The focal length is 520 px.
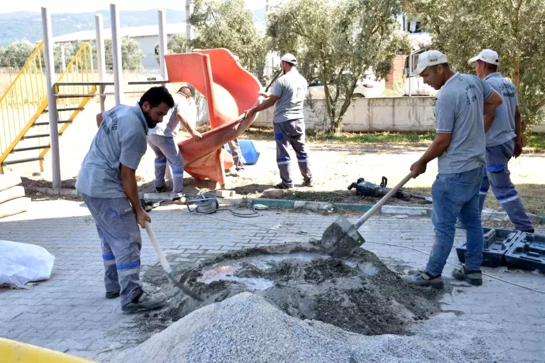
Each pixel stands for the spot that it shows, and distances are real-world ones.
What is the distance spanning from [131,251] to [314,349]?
2.03 meters

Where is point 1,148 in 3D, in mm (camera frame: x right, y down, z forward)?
(-5306, -640, 10180)

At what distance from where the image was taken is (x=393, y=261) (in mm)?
5484

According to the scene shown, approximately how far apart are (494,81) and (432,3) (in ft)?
31.4

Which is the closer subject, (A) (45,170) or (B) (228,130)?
(B) (228,130)

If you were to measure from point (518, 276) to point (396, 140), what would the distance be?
436 inches

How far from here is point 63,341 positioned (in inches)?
150

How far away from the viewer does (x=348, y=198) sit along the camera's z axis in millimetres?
8172

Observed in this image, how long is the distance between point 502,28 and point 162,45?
24.7 feet

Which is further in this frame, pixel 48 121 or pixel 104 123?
pixel 48 121

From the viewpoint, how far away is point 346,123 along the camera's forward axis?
1805 centimetres

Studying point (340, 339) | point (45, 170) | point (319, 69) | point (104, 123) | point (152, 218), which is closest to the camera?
point (340, 339)

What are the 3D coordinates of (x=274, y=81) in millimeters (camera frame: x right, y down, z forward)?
(58, -3633, 18812)

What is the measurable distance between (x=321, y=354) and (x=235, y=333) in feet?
1.61

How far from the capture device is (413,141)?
15391mm

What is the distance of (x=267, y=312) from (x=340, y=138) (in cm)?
1360

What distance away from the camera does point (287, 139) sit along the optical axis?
343 inches

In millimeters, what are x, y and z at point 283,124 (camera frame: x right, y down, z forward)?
(177, -947, 8602)

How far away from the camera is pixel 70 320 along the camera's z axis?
13.8 ft

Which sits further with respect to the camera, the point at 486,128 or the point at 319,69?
the point at 319,69

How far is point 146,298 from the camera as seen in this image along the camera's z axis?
438 centimetres

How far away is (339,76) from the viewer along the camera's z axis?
16703 millimetres

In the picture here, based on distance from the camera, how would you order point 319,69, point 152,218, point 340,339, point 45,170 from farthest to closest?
point 319,69, point 45,170, point 152,218, point 340,339
